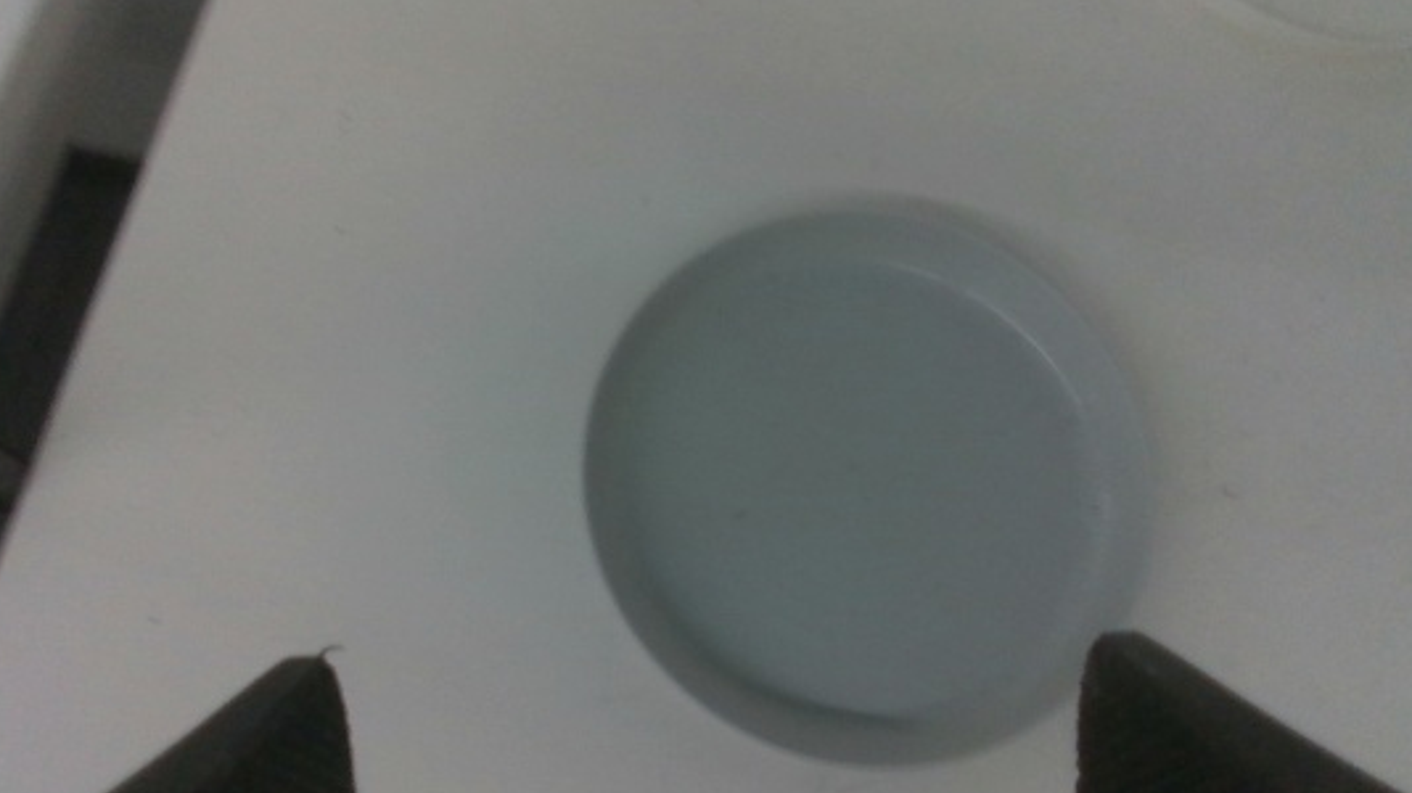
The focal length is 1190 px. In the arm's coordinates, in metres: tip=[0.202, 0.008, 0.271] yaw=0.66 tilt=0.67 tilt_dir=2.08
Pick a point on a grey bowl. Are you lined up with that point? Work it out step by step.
Grey bowl: at (868, 479)
Where the gripper would land, going straight down: (616, 755)
Error right in the picture ≈ 0.084 m
Error up in the picture ≈ 0.084 m
Picture right, in the arm's axes = (cos(yaw), sin(yaw)) = (cos(0.66), sin(0.66)) = (0.790, 0.613)
Picture up, in the arm's axes = (-sin(yaw), cos(yaw)) = (-0.613, 0.790)
Move = error right * picture right + error up * picture up = 0.084 * (0.790, 0.613) + 0.084 * (-0.613, 0.790) = (0.015, 0.118) m
Target = tip + move = (0.202, 0.008) + (0.015, 0.118) = (0.217, 0.126) m
Length of the move = sqrt(0.015^2 + 0.118^2) = 0.119 m
Lined up (within 0.02 m)? 0.119 >= 0.02, so no
